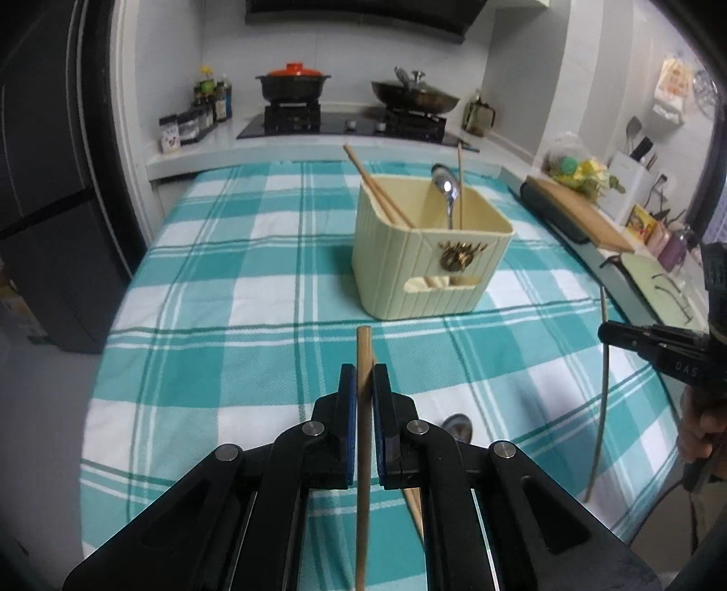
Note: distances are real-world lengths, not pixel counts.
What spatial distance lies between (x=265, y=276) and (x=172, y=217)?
0.283m

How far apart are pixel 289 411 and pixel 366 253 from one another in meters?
0.176

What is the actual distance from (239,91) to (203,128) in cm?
35.2

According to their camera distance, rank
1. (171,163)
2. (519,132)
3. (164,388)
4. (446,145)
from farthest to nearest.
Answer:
(519,132) → (446,145) → (171,163) → (164,388)

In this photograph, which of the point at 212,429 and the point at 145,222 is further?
the point at 145,222

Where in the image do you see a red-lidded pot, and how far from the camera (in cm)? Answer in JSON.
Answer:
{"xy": [293, 84], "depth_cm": 63.8}

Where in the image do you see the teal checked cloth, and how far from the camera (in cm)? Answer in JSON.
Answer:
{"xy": [227, 296], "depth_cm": 31.6}

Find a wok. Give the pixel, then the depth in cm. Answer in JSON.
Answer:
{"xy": [416, 93], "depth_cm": 67.2}

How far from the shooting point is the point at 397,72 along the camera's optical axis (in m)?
0.506

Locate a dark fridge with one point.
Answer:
[55,227]

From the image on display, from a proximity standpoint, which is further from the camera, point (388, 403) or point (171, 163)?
point (171, 163)

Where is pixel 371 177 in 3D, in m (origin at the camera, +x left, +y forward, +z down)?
(-0.012, 0.299, -0.141)

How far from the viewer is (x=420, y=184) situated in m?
0.329

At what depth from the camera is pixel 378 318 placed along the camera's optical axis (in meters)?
0.318

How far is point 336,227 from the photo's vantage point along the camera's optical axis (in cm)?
44.0

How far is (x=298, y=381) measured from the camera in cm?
25.5

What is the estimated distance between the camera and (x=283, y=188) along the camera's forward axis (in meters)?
0.525

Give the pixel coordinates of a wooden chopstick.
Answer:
(364, 455)

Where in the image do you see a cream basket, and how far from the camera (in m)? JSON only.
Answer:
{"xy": [432, 277], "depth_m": 0.288}

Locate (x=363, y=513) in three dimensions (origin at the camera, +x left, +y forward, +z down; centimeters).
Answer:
(-0.1, 11.3, 10.7)

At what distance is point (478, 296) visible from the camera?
12.64 inches

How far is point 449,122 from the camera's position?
43.19 inches

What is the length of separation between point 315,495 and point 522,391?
0.241 m
